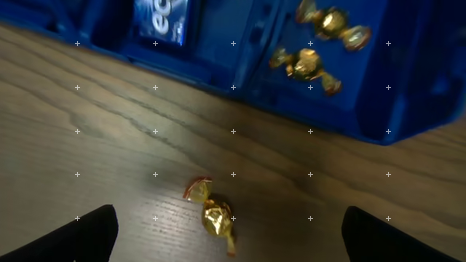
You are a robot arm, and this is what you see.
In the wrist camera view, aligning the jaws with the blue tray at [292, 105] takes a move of 40 mm to the right and 12 mm up.
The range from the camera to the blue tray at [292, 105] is 166 mm.
